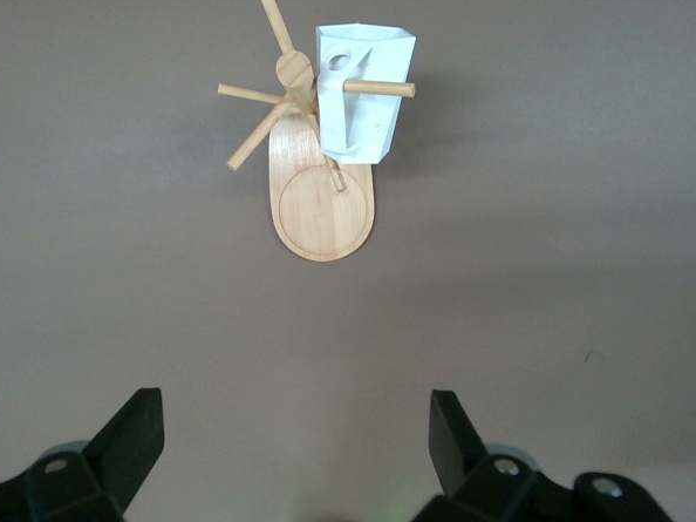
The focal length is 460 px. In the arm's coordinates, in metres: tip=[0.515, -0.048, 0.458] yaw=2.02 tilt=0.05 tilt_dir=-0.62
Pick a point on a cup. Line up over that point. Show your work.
Cup: pixel (355, 99)
Where the gripper would land: (332, 253)
Offset right in the picture ≈ 0.028 m
Offset up in the picture ≈ 0.154 m
Picture right, in the arm's axes = (cos(yaw), sin(yaw)) = (cos(2.02), sin(2.02)) = (-0.434, 0.901)
Picture up, in the arm's axes = (-sin(yaw), cos(yaw)) = (-0.901, -0.434)
Move = offset right * picture right + offset up * picture up = 0.028 * (-0.434, 0.901) + 0.154 * (-0.901, -0.434) = (-0.151, -0.042) m
Target = tip + move = (0.515, -0.048) + (-0.151, -0.042) = (0.364, -0.090) m
Distance to move = sqrt((-0.151)^2 + (-0.042)^2) = 0.157 m
Lined up to begin with (within 0.02 m)? 0.157 >= 0.02, so no
